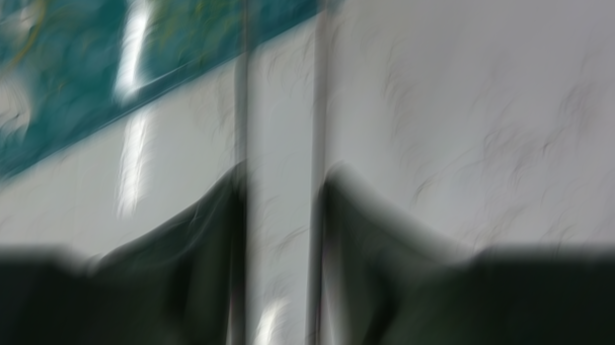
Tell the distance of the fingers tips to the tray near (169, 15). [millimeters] roughly 116 millimetres
